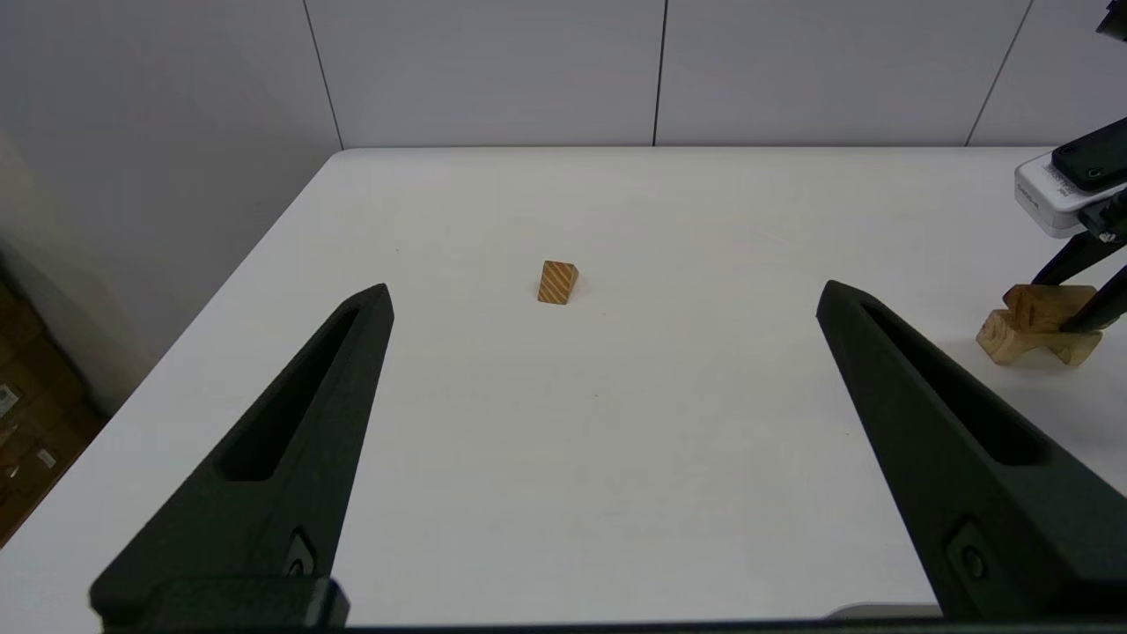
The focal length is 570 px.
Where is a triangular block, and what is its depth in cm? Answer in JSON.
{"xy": [556, 281], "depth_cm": 46.6}
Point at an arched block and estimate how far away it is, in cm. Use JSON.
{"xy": [1003, 338], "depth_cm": 39.5}
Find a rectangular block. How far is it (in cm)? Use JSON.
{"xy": [1046, 303], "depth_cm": 38.2}
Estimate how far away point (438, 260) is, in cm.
51.7
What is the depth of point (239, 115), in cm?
69.6
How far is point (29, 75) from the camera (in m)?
0.665
